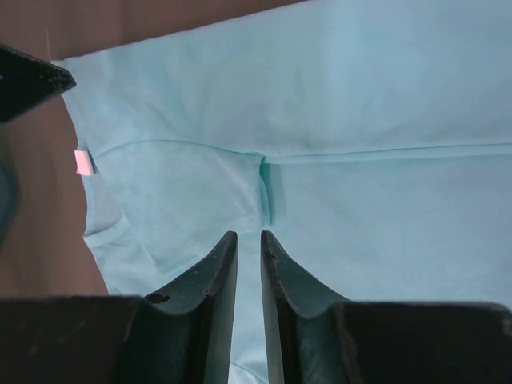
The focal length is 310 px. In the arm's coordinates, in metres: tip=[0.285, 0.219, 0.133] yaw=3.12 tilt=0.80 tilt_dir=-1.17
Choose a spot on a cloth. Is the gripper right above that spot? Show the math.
Cloth: pixel (340, 126)
Going straight down, the gripper lands at: (305, 198)
Offset right in the image ≈ 0.026 m
Offset up in the image ≈ 0.058 m
Image right, in the arm's axes = (cos(yaw), sin(yaw)) = (cos(3.12), sin(3.12)) = (-1.000, 0.022)
Image up, in the arm's axes = (-sin(yaw), cos(yaw)) = (-0.022, -1.000)
Move = offset right × image right + offset up × image up = 0.026 × (-1.000, 0.022) + 0.058 × (-0.022, -1.000) = (-0.027, -0.057) m
New position = tip + move = (0.285, 0.219) + (-0.027, -0.057) = (0.258, 0.162) m
Distance to move = √((-0.027)² + (-0.057)²) = 0.063 m
Lined up (within 0.02 m)? 0.063 ≥ 0.02, so no
